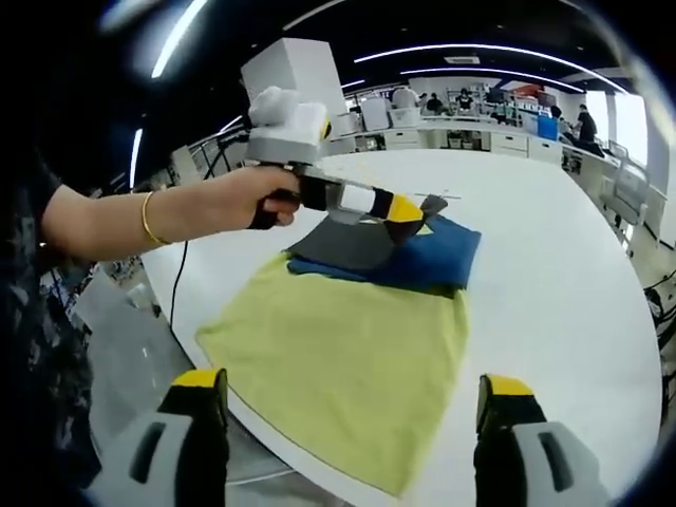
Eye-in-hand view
camera to the garment at (349, 349) distance pls
I need it in m.
0.24
Estimate depth: the spot at (173, 162). I need it in m.
3.74
Can you measure the spot at (180, 149) to the garment at (349, 349) in m?
6.28
Now determine: the spot at (528, 217) or the spot at (445, 388), which is farther from the camera?
spot at (528, 217)
i need the depth for the spot at (487, 119)
I need it in m.
3.15
i need the depth for the spot at (338, 137)
I need it in m.
2.43
